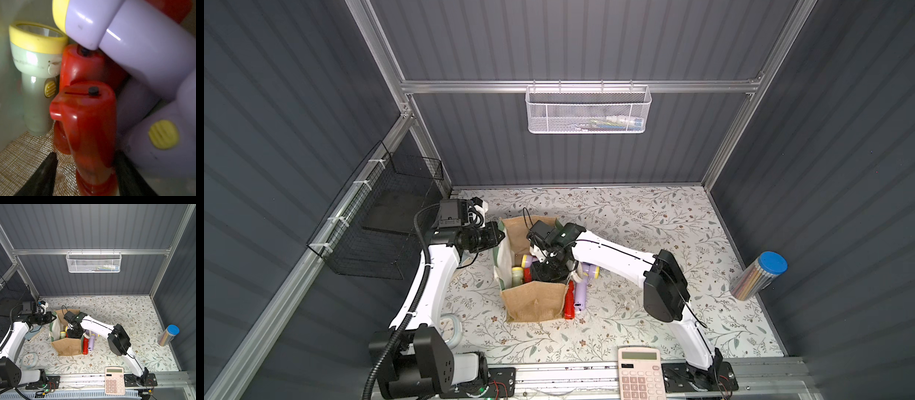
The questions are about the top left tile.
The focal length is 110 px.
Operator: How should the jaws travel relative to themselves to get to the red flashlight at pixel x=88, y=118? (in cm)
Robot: 0.0cm left, 4.9cm up, 1.2cm back
